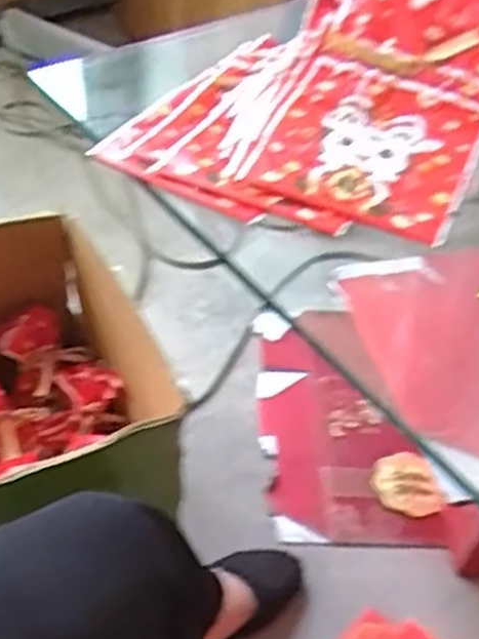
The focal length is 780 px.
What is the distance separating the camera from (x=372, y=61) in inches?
25.60

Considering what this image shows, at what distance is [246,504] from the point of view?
3.089 feet

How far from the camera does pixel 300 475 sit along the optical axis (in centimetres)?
96.8

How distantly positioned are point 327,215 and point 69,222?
347 mm

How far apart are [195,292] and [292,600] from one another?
514mm

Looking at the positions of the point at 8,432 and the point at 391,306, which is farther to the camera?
the point at 391,306

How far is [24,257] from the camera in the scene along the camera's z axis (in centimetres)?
81.0

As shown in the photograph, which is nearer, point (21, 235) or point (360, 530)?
point (21, 235)

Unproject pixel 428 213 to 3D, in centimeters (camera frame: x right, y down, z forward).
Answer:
(12.9, -7.3, 55.3)

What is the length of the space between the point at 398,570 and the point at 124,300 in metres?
0.44

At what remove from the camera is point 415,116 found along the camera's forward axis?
0.63 metres

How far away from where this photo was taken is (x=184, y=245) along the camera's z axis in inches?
50.10

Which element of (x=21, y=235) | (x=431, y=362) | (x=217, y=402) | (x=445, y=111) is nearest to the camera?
(x=445, y=111)

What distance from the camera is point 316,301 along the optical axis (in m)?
1.24

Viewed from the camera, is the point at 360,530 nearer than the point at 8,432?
No

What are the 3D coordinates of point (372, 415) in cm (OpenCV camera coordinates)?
(17.6, 12.8, 104.8)

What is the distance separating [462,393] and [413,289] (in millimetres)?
225

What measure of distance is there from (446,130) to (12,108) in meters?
1.18

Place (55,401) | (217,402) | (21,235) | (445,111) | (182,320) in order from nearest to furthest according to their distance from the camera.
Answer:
(445,111), (21,235), (55,401), (217,402), (182,320)

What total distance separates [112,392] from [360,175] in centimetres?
37.3

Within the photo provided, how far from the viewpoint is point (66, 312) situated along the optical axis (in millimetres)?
906

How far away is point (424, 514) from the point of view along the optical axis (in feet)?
3.12

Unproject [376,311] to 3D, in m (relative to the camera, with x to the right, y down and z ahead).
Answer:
(0.273, -0.016, 1.592)
